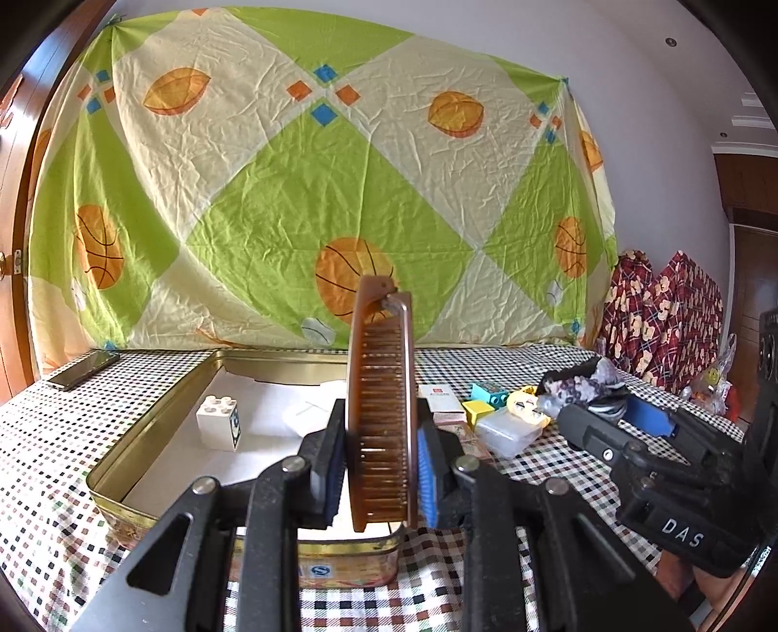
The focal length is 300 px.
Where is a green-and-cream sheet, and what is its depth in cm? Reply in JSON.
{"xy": [233, 163], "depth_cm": 39.4}
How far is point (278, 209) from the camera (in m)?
0.440
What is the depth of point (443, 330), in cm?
58.5
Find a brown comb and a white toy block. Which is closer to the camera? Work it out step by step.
Brown comb: at (382, 382), depth ≈ 10.7 cm
White toy block: at (217, 415), depth ≈ 22.1 cm
Compare the depths: 10.7 < 22.1
Answer: brown comb
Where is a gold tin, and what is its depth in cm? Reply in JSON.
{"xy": [363, 562], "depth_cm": 11.4}
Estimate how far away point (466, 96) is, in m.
0.475
